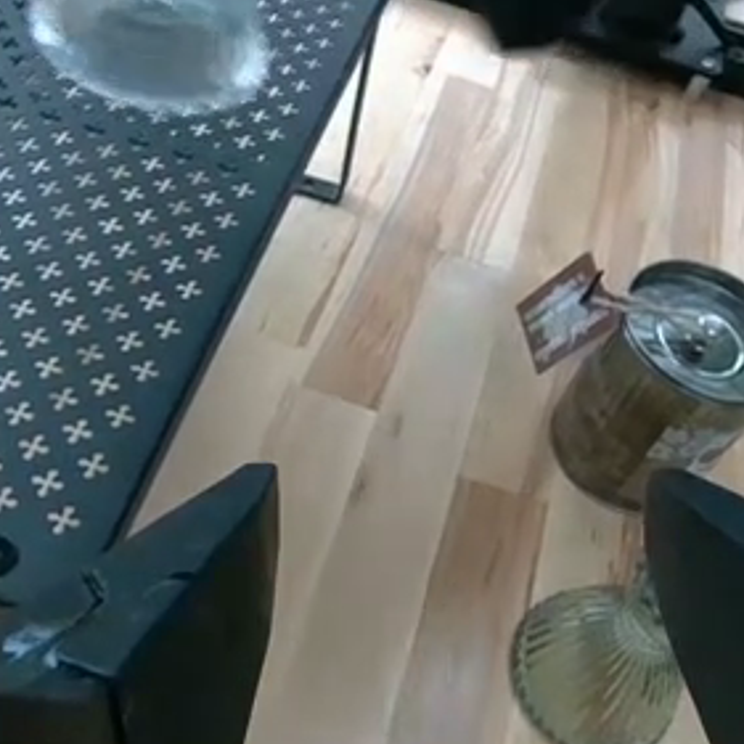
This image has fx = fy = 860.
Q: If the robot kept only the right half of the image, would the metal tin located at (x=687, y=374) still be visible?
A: yes
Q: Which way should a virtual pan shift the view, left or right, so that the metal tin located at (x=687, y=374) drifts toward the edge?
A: left
